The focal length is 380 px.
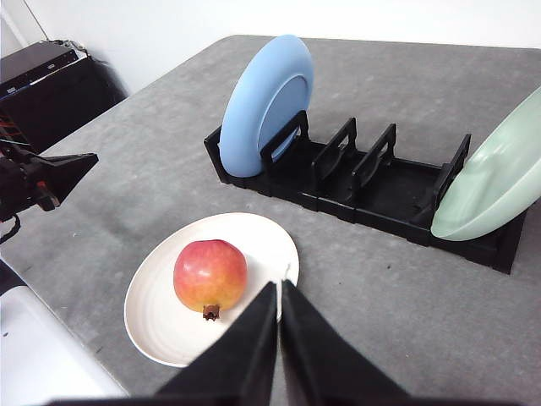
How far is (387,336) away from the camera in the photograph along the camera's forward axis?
36.0cm

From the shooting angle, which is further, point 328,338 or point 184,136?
point 184,136

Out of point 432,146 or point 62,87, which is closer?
point 432,146

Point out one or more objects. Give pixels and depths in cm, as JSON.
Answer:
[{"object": "pomegranate", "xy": [210, 276], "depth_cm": 37.7}, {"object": "white plate", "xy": [161, 325], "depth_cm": 41.4}]

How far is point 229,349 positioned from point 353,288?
13.45 inches

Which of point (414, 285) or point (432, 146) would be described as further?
point (432, 146)

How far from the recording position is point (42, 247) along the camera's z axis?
57.8 cm

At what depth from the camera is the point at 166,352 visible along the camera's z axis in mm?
383

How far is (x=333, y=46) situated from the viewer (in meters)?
0.862

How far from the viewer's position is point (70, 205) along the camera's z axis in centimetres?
64.3

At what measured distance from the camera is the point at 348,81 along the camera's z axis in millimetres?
731

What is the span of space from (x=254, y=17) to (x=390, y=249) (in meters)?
0.800

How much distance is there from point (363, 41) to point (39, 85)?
4.238 feet

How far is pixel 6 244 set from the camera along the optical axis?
604 millimetres

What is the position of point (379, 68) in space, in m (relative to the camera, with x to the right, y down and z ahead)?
(0.195, -0.258, 0.739)

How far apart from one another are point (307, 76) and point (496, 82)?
329 millimetres

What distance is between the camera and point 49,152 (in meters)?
0.807

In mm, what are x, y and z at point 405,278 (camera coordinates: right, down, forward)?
(133, 80, 399)
